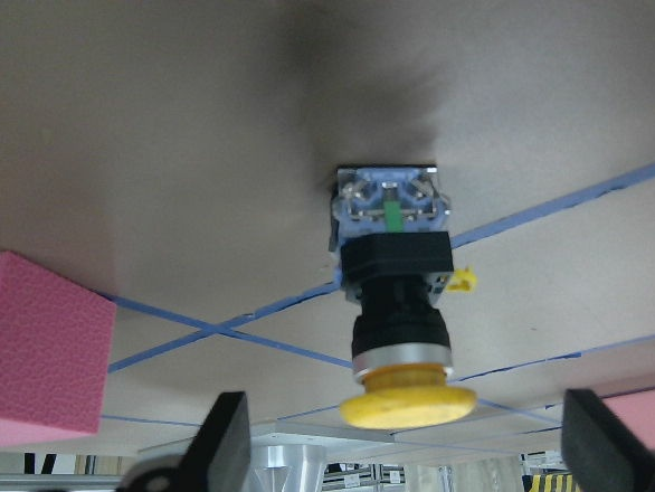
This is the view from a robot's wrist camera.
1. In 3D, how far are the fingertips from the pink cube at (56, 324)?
142 millimetres from the fingertips.
